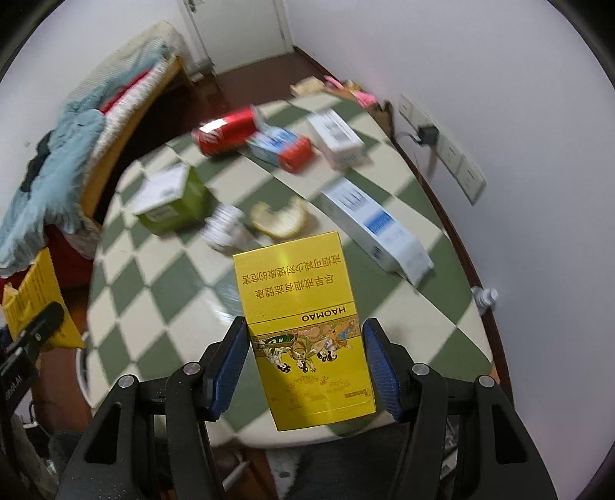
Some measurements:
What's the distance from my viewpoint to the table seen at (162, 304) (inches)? approx. 10.3 in
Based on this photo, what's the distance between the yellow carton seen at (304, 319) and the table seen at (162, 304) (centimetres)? approx. 24.1 cm
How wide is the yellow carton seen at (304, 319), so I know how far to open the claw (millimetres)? approx. 53 mm
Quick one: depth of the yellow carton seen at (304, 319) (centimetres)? approx. 11.0 cm
